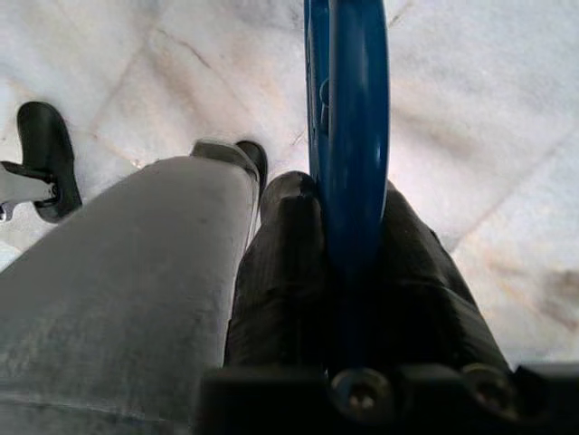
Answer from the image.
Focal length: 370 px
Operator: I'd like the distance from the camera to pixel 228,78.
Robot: 54.8 cm.
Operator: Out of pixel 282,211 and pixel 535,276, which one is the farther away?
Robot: Pixel 535,276.
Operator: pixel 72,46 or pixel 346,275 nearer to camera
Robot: Pixel 346,275.
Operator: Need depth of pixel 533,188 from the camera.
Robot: 57.2 cm.
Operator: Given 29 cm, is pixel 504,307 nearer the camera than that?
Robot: Nope.
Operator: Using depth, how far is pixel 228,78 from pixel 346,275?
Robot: 53.8 cm.
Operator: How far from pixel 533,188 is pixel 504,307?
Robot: 20.7 cm.
